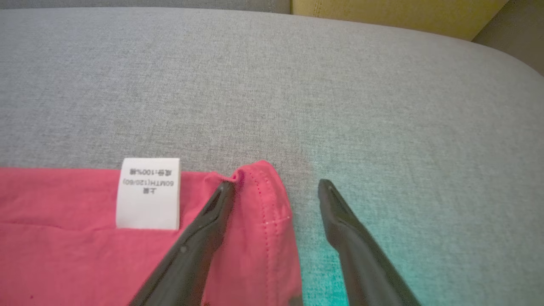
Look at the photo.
I'd like the distance from the camera to the label near (148, 193). A rough figure will do.

Approx. 4 inches.

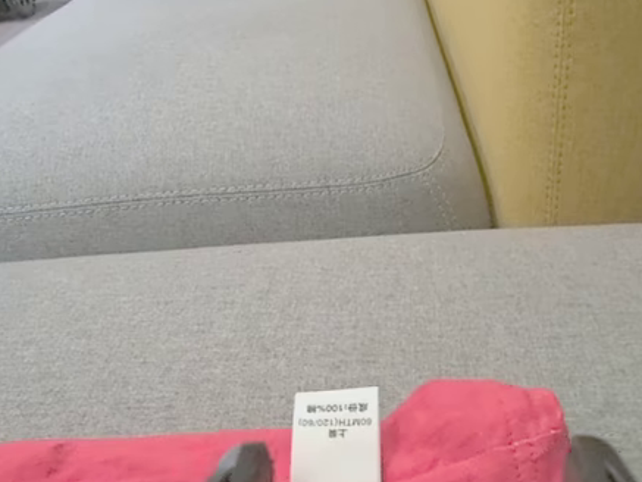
I'd like the distance from the camera to the white label near (335, 440). A rough figure will do.

Approx. 8 inches.

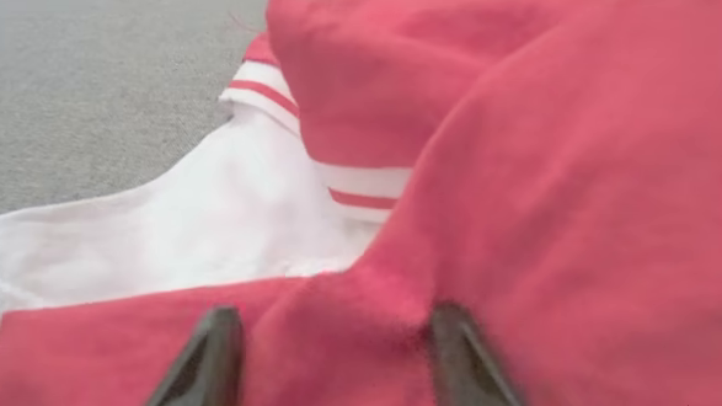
I'd like the distance from the camera to point (305, 132). A rough figure will do.

Approx. 6 inches.

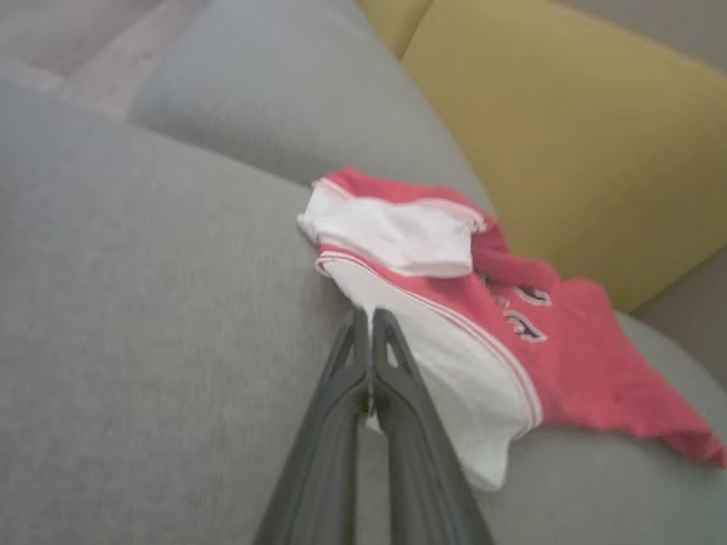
I'd like the distance from the camera to the yellow cushion near (588, 151). A rough figure will do.

Approx. 22 inches.

